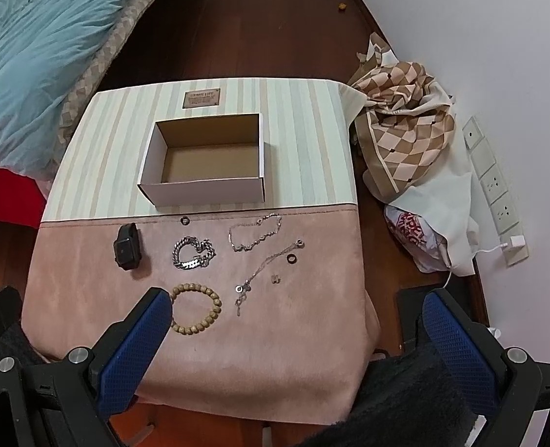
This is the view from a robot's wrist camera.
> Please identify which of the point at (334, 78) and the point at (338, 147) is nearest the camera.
the point at (338, 147)
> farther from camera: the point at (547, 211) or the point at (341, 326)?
the point at (547, 211)
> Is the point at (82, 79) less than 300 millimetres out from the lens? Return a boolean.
false
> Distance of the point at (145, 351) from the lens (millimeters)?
89 millimetres
